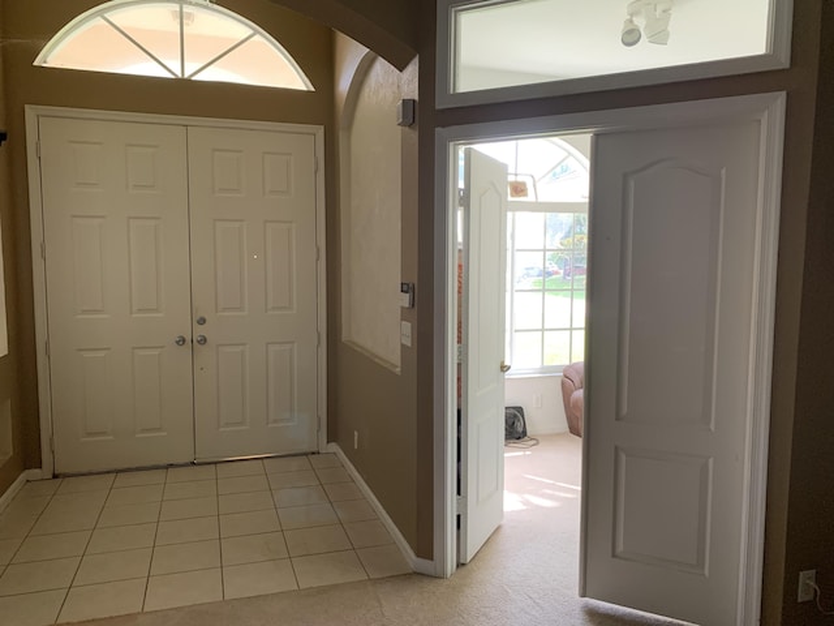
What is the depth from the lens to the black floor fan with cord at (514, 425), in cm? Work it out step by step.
Edges: (514, 405), (516, 440)
True size across the view ~ 28.2 cm
Size in the image = sqrt((516 - 514)**2 + (440 - 405)**2) = 35 px
Focal length ~ 620 px
Depth = focal length * true size / size in the image = 620 * 28.2 / 35 = 499.5 cm
